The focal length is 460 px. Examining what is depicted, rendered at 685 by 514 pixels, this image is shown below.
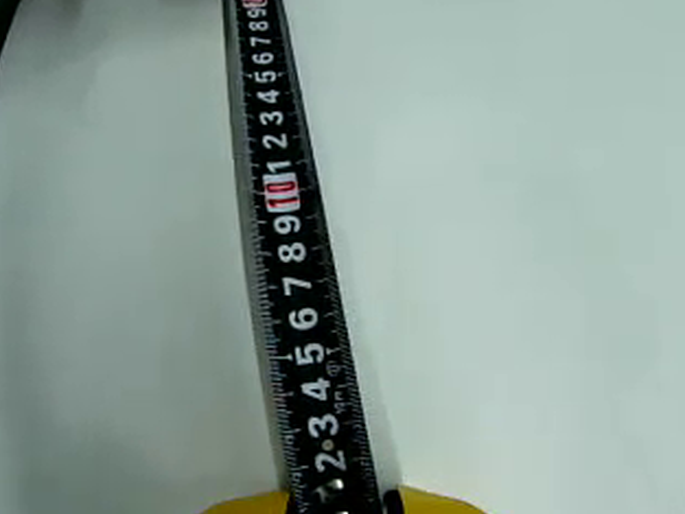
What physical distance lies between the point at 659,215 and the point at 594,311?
0.055 metres

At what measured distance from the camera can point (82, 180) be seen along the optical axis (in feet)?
0.520

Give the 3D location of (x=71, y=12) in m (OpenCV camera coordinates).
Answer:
(-0.144, -0.130, 0.190)

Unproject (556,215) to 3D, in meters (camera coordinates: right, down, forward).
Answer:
(0.077, -0.015, 0.154)

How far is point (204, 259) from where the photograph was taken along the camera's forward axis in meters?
0.149

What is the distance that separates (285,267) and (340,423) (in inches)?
1.75

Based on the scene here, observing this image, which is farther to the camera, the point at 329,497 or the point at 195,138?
the point at 195,138

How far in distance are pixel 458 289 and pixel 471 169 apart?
0.146 ft

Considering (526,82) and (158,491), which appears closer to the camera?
(158,491)

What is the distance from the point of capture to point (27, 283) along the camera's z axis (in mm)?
146

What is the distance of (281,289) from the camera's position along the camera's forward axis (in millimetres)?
125

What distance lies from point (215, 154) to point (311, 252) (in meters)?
0.061

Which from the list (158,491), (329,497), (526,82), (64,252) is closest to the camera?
(329,497)

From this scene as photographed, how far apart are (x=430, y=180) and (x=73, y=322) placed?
0.135m

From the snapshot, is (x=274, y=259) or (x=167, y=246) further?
(x=167, y=246)

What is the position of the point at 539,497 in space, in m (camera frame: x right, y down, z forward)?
(0.064, 0.078, 0.126)

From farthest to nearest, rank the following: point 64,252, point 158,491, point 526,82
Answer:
point 526,82 > point 64,252 > point 158,491

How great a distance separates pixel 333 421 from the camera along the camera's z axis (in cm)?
11.3

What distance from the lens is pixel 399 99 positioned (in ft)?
0.549

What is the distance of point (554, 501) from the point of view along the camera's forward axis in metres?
0.125

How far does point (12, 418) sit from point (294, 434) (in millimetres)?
111

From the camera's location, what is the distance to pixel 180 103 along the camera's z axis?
168 mm

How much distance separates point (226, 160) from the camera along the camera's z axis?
6.29 inches
